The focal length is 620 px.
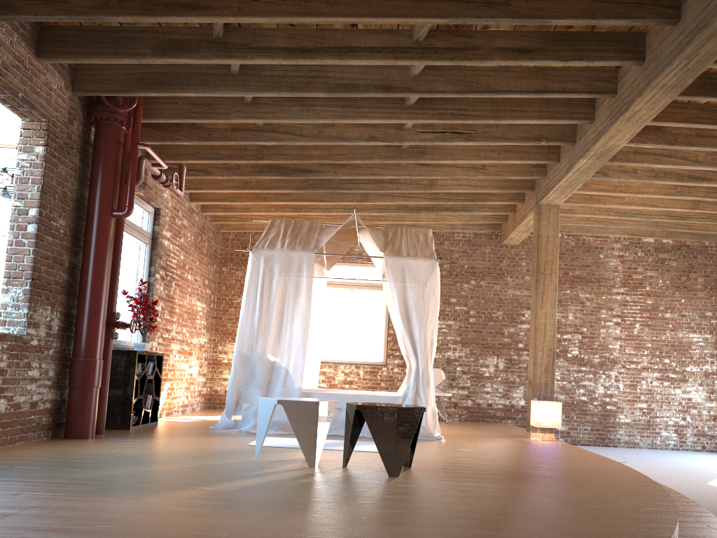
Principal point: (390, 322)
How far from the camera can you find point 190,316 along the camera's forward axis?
9393mm

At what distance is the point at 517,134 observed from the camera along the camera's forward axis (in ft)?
22.3

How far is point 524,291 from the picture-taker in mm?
10869

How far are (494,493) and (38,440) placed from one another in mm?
3949

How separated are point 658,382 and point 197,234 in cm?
813

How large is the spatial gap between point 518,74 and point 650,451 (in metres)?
7.14

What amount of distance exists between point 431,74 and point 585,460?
3876mm

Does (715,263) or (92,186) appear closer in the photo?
(92,186)

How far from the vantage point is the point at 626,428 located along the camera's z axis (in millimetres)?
10693

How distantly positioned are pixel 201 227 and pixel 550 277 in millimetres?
5367

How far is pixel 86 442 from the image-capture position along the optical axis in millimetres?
5354

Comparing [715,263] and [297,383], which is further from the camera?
[715,263]

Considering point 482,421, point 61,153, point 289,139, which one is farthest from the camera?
point 482,421

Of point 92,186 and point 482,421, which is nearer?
point 92,186

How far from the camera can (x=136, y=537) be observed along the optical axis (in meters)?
2.47

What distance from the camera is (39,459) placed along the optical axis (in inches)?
170

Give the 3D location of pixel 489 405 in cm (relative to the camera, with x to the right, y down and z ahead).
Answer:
(173, 143, 1067)

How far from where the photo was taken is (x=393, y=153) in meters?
7.35

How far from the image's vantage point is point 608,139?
6.04 m

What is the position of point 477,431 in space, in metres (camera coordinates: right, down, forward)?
(1.25, 1.53, 8.66)

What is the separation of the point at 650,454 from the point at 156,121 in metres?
8.49

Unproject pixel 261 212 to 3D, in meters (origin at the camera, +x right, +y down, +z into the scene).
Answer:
(-2.00, -1.71, 9.64)

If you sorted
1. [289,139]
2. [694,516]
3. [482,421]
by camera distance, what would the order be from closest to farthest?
1. [694,516]
2. [289,139]
3. [482,421]
